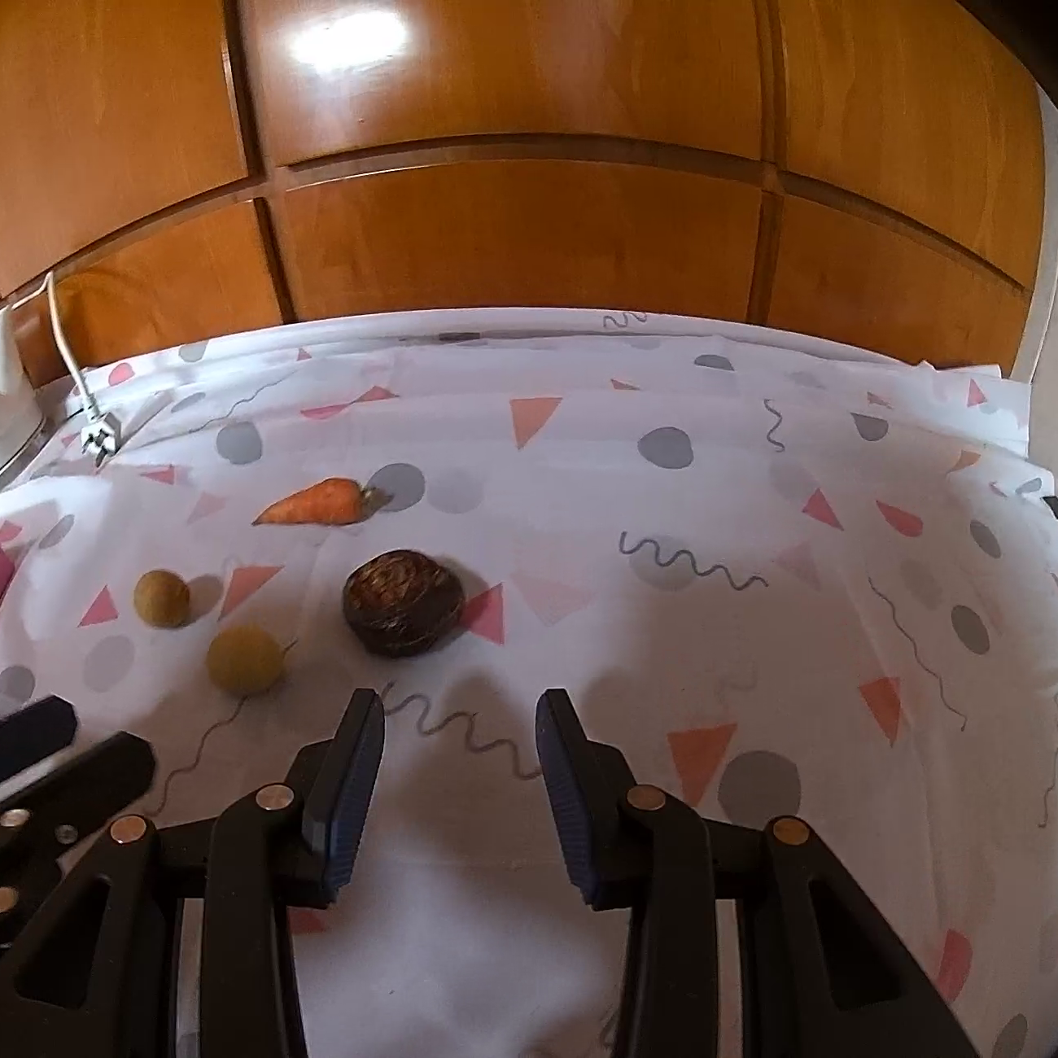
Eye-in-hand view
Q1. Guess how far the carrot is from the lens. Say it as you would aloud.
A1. twenty-two centimetres

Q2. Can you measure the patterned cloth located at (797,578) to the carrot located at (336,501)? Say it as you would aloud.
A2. twenty-one centimetres

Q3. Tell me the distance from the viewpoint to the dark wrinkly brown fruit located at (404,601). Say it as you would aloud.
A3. seventeen centimetres

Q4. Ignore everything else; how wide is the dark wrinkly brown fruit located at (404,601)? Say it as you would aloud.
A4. four centimetres

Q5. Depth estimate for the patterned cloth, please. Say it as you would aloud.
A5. eighteen centimetres

